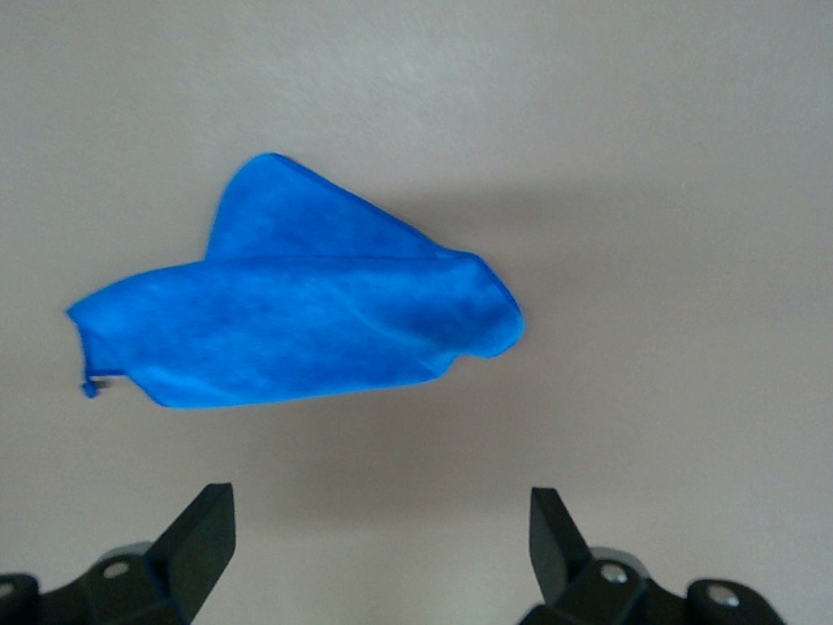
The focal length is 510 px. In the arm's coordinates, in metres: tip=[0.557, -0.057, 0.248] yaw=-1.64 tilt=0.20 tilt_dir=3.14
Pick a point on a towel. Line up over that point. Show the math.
Towel: at (293, 310)
Where the gripper would land: (398, 295)
Gap right in the image ≈ -0.083 m
Gap up in the image ≈ -0.011 m
Image right, in the arm's axes = (cos(yaw), sin(yaw)) = (cos(-1.64), sin(-1.64)) = (-0.069, -0.998)
Image up, in the arm's axes = (-sin(yaw), cos(yaw)) = (0.998, -0.069)
Move = gap right × image right + gap up × image up = -0.083 × (-0.069, -0.998) + (-0.011) × (0.998, -0.069) = (-0.005, 0.084) m
Target = tip + move = (0.557, -0.057) + (-0.005, 0.084) = (0.552, 0.027) m
Length of the move = √((-0.005)² + 0.084²) = 0.084 m
Lined up before the move (within 0.02 m)? 0.084 ≥ 0.02, so no
